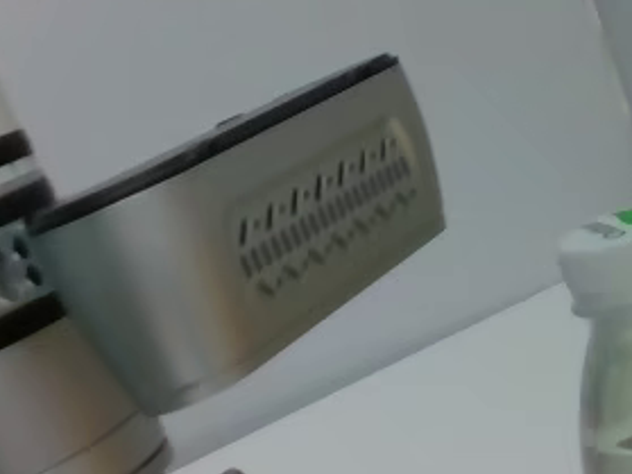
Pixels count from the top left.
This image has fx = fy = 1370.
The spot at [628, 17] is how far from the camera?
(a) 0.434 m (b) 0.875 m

b

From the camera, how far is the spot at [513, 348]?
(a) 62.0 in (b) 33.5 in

b

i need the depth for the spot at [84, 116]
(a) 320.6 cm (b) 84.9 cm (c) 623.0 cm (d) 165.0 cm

b

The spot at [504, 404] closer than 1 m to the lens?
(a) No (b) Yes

b

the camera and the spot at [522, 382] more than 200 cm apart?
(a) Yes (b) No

b

